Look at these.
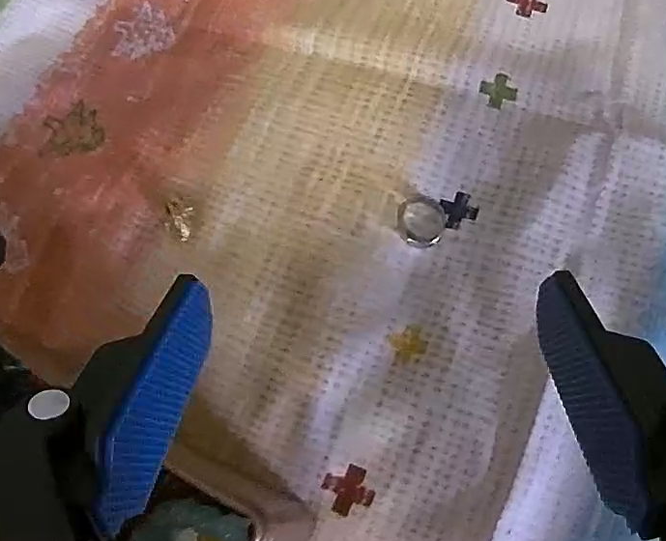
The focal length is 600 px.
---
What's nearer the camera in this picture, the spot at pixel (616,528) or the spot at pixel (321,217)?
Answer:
The spot at pixel (616,528).
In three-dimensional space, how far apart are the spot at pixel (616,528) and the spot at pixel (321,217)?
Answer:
About 166 mm.
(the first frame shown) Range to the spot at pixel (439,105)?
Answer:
About 246 mm.
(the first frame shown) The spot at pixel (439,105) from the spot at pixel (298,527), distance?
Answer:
About 178 mm.
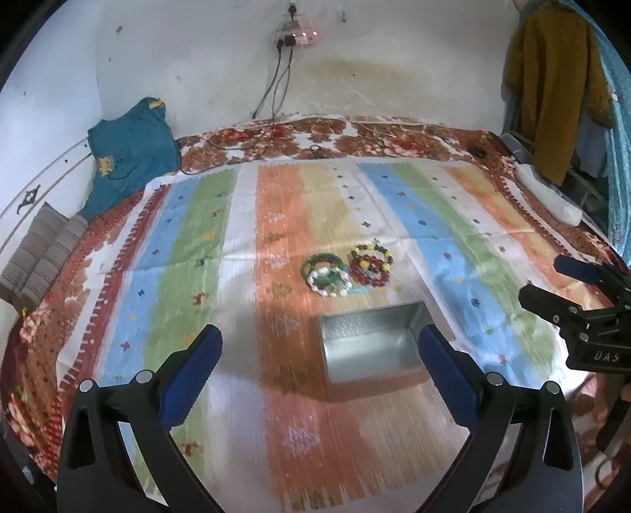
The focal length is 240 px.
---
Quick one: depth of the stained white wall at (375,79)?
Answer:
About 824 mm.
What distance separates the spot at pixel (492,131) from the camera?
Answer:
About 978 mm.
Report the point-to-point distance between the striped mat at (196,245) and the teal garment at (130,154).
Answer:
About 622 mm.
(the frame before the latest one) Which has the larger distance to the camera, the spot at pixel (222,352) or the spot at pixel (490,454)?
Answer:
The spot at pixel (222,352).
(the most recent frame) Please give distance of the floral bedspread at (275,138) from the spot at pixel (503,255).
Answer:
About 865 mm.
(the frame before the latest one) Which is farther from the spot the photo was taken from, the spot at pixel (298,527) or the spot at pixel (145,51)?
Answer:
The spot at pixel (145,51).
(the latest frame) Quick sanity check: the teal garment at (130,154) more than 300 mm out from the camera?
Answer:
Yes.
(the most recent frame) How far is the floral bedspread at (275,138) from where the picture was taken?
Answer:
About 854 mm.
